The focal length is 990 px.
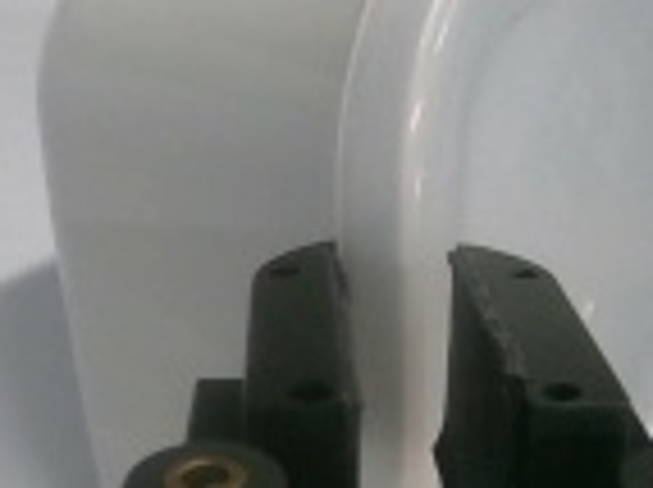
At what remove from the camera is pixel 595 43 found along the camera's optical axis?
168 mm

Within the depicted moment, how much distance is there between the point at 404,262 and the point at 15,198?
4.20 inches

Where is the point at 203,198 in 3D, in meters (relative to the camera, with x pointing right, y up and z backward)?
(-0.016, 0.006, -0.134)

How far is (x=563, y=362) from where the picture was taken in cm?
8.4

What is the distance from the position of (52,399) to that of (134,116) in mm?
63

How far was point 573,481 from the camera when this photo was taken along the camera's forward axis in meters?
0.078

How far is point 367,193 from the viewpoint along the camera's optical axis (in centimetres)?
11.3

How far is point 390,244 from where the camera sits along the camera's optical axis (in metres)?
0.113

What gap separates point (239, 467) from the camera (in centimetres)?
7.4

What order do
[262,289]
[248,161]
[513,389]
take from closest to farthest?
1. [513,389]
2. [262,289]
3. [248,161]

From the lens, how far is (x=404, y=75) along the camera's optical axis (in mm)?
111

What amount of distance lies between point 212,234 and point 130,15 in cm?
3.7

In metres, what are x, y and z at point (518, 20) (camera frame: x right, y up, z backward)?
(0.027, 0.030, -0.140)

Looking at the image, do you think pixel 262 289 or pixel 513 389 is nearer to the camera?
pixel 513 389

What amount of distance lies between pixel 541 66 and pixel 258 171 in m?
0.055

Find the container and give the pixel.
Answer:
(504, 102)

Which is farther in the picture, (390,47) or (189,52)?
(189,52)

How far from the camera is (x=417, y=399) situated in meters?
0.119
